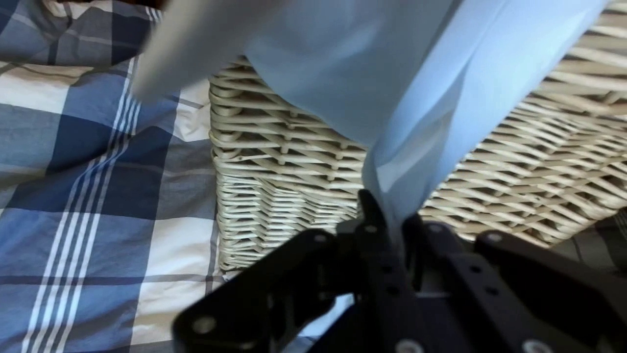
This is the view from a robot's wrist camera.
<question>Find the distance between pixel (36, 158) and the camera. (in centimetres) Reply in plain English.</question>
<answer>About 43.6 centimetres from the camera.</answer>
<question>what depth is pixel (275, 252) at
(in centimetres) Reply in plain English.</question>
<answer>Pixel (275, 252) sits about 11.3 centimetres away.</answer>
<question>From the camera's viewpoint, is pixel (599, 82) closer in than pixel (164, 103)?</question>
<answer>yes</answer>
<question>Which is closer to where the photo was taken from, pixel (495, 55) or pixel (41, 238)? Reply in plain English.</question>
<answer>Pixel (495, 55), I think.</answer>
